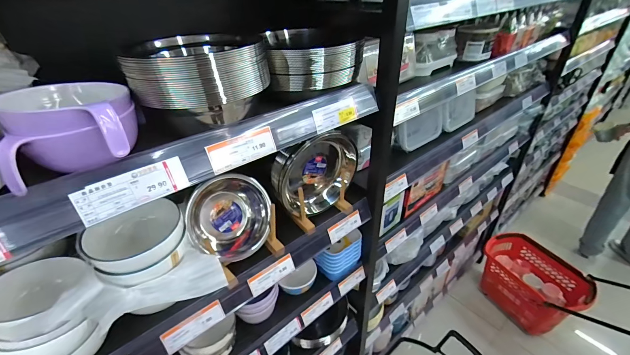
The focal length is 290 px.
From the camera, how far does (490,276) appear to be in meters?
1.753

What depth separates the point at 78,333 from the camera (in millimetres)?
388

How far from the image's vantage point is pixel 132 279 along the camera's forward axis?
1.314ft

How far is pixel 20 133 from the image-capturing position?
0.949 feet

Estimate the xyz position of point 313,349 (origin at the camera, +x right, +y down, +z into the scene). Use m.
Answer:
(-0.005, 0.561, 0.948)

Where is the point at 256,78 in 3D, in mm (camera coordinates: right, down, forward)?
(-79, -133, 390)

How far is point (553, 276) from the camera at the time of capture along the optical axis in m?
1.639

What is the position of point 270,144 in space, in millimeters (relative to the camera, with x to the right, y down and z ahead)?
(-63, -48, 417)

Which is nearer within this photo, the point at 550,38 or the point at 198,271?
the point at 198,271

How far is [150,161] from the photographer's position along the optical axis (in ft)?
1.150

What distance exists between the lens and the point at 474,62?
84.5 cm

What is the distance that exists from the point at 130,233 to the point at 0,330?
0.165 meters

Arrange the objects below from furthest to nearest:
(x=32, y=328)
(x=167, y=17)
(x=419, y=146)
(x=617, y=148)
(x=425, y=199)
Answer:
(x=617, y=148) > (x=425, y=199) > (x=419, y=146) > (x=167, y=17) > (x=32, y=328)

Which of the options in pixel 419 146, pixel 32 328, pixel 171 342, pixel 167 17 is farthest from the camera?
pixel 419 146

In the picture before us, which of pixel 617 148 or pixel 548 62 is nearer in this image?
pixel 548 62

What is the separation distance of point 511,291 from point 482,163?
866mm

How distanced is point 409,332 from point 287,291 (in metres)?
1.159

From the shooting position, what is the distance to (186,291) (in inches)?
16.68

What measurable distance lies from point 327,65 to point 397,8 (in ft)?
0.442

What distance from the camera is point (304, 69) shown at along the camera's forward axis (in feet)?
1.599

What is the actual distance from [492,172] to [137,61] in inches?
57.48

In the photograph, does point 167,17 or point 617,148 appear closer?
point 167,17

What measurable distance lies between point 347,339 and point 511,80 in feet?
3.756
